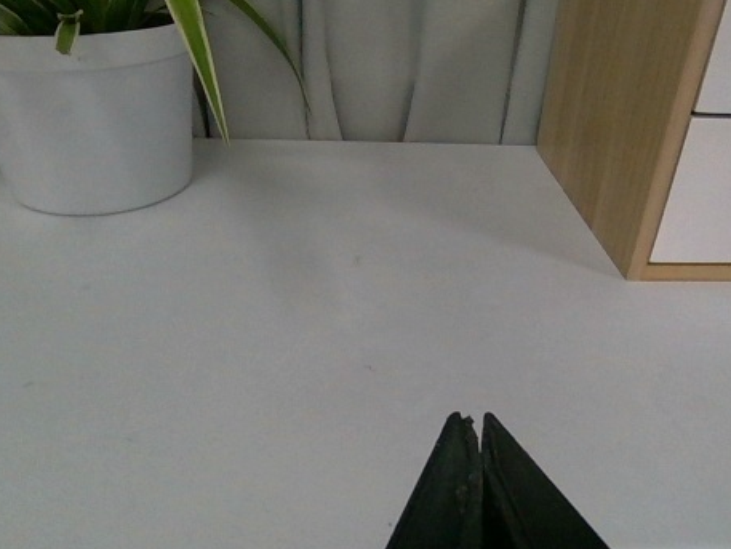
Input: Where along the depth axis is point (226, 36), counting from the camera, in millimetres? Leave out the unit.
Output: 612
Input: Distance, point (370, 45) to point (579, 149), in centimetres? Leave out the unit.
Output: 22.2
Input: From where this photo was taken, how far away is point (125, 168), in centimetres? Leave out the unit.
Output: 50.2
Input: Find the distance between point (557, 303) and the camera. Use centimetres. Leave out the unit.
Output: 41.0
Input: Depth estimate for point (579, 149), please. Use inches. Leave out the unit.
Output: 21.0
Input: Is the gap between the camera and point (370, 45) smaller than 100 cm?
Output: yes
